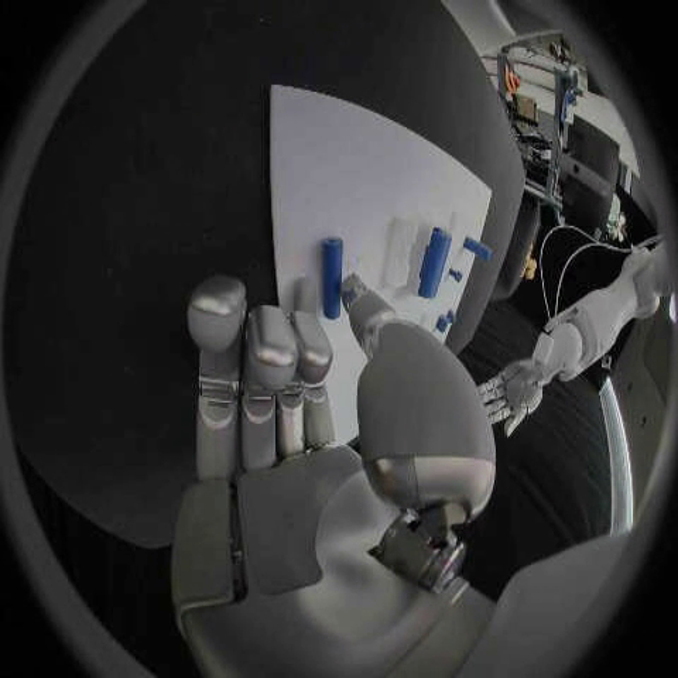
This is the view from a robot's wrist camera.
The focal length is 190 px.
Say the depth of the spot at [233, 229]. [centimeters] 10.1 centimetres
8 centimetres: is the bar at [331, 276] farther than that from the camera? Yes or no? yes
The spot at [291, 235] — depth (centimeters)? 11.9 centimetres
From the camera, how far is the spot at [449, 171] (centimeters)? 16.4 centimetres
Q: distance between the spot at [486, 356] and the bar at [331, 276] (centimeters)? 186.0 centimetres
